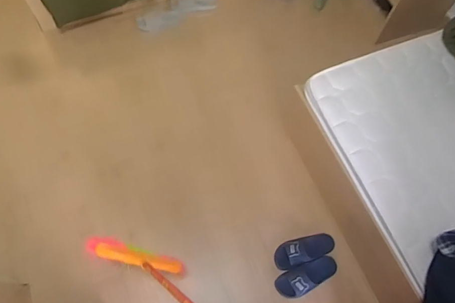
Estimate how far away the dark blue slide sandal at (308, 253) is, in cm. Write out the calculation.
Edge pixels: (274, 260), (333, 238)
Physical span: about 28.4 cm
Apparent span = sqrt((333 - 274)^2 + (260 - 238)^2) = 63 px
Focal length: about 350 px
Distance = focal length * physical span / apparent span = 350 * 28.4 / 63 = 157.8 cm
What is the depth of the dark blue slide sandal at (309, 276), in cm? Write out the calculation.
Edge pixels: (276, 289), (337, 264)
Physical span: about 28.9 cm
Apparent span = sqrt((337 - 276)^2 + (289 - 264)^2) = 66 px
Distance = focal length * physical span / apparent span = 350 * 28.9 / 66 = 153.3 cm
